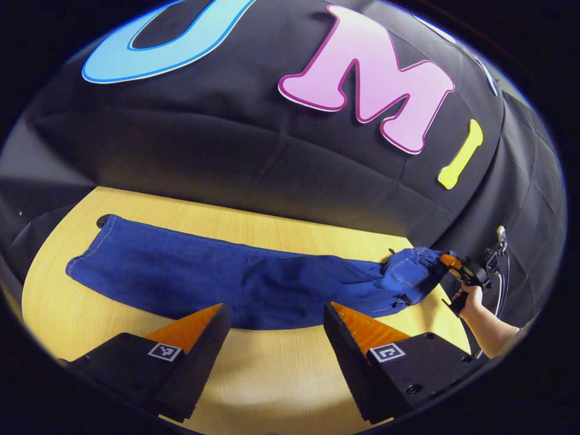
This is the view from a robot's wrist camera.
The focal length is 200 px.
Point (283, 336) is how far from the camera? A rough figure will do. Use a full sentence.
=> The depth of point (283, 336) is 22 centimetres.
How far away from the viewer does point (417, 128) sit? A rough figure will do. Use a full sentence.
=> The estimated depth of point (417, 128) from the camera is 30 centimetres.
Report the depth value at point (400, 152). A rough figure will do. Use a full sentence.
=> Looking through the camera, point (400, 152) is about 35 centimetres away.
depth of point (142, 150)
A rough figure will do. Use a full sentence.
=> From where the picture was taken, point (142, 150) is about 25 centimetres away.
